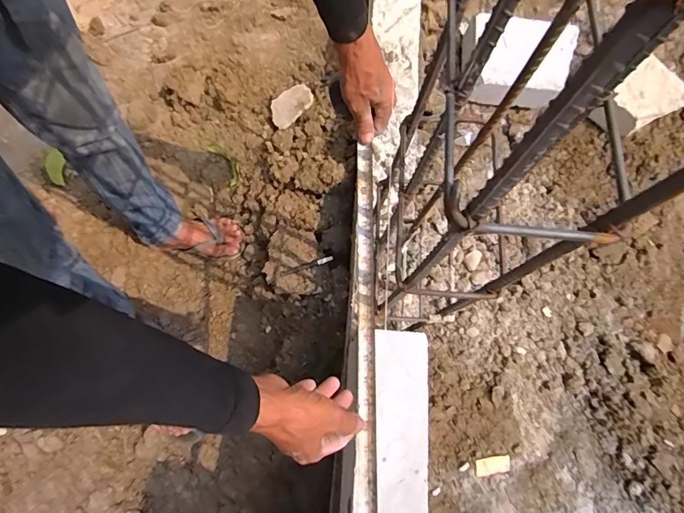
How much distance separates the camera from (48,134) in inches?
25.71

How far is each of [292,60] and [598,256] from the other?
99.6 centimetres

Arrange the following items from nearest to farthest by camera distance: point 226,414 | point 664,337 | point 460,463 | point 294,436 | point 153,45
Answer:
1. point 226,414
2. point 294,436
3. point 460,463
4. point 664,337
5. point 153,45

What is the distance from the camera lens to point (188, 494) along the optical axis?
32.72 inches

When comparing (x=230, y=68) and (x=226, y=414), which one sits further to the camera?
(x=230, y=68)

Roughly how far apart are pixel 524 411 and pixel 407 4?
97.2 centimetres

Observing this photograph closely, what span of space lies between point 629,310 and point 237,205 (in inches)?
40.69

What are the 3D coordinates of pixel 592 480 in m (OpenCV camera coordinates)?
(0.463, 0.414, 0.783)

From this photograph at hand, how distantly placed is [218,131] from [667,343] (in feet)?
4.190

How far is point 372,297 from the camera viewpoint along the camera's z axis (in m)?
0.519

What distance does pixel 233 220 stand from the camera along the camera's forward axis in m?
1.049

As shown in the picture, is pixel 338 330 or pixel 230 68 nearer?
pixel 338 330

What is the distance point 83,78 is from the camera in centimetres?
60.3

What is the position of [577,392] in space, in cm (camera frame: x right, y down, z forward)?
(48.4, 27.9, 87.2)

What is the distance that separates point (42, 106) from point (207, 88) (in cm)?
63.6

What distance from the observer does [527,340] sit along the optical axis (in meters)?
0.864

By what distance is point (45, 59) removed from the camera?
550mm

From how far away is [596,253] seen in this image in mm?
1128

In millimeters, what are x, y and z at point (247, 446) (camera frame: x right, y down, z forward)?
(-191, 382, 850)

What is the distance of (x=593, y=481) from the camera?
0.783m

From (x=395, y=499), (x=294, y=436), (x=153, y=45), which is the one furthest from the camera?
(x=153, y=45)

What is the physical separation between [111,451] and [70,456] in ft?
0.273

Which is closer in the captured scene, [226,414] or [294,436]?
[226,414]
